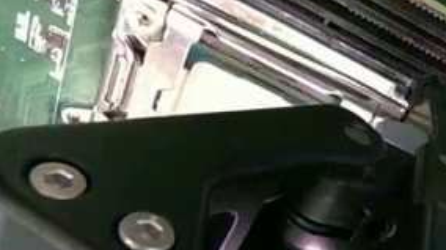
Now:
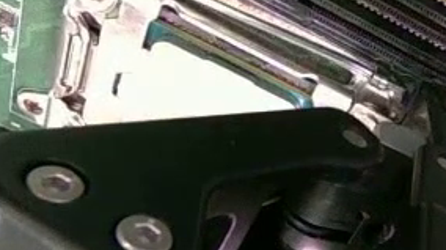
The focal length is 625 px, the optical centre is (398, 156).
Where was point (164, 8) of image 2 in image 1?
[205, 32]
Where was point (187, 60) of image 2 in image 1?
[224, 79]
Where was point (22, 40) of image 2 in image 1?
[70, 59]
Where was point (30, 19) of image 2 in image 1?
[79, 41]
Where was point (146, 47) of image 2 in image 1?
[187, 67]
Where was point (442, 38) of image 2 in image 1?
out of view
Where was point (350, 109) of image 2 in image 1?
[371, 122]
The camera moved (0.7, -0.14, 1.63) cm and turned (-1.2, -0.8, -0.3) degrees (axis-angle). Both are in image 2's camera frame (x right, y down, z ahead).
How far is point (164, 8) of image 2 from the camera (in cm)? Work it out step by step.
In image 1: (205, 32)
Lens distortion: small
Without the rotation = (205, 32) rotated by (1.2, 0.8, 0.3) degrees = (214, 18)
Disparity in x = 214 - 164 = 50 px
Pixels from centre = 214 - 398 = -184 px
Depth = (focal length * move right - pixels from centre * move ahead) / disparity = (625 * 0.7 - (-184) * 1.63) / 50 = (437.5 - (-299.92)) / 50 = 737.42 / 50 = 14.7 cm
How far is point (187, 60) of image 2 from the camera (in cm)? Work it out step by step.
In image 1: (224, 79)
Lens distortion: small
Without the rotation = (224, 79) rotated by (1.2, 0.8, 0.3) degrees = (233, 65)
Disparity in x = 233 - 187 = 46 px
Pixels from centre = 233 - 398 = -165 px
Depth = (focal length * move right - pixels from centre * move ahead) / disparity = (625 * 0.7 - (-165) * 1.63) / 46 = (437.5 - (-268.95)) / 46 = 706.45 / 46 = 15.4 cm
